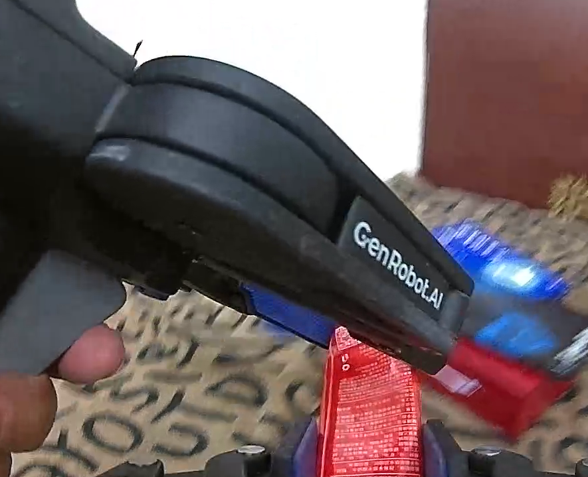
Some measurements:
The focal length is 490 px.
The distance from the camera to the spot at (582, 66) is 387mm.
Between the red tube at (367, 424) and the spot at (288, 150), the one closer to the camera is the spot at (288, 150).
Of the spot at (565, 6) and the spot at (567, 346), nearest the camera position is the spot at (567, 346).
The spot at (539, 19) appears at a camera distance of 401mm.
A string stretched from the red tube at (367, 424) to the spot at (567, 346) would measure 133mm.
